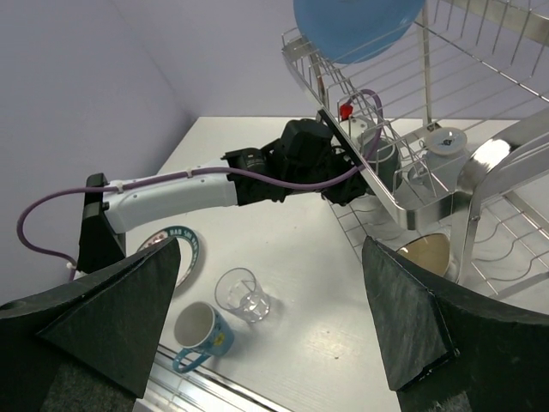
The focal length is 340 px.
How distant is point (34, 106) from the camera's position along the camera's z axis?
31.43 inches

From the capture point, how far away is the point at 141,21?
3.107 ft

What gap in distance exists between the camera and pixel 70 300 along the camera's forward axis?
0.08 meters

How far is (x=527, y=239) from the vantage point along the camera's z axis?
1.756ft

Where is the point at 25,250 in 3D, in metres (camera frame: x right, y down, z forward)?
(-0.625, 0.111, 0.813)

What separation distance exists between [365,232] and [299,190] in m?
0.23

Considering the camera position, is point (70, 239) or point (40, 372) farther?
point (70, 239)

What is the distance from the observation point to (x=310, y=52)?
49.7cm

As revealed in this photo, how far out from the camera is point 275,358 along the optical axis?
0.60 meters

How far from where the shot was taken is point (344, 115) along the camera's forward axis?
1.806 ft

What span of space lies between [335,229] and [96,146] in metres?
0.71

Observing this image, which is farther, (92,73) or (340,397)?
(92,73)

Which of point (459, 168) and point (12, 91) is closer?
point (459, 168)

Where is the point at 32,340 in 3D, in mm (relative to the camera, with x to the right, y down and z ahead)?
(-47, 25, 62)

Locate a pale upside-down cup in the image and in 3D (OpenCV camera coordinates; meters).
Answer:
(446, 142), at (0.290, -0.110, 0.590)

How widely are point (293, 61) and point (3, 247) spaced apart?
789 millimetres

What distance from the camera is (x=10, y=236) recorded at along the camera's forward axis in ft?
2.59

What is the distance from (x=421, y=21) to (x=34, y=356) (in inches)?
23.09
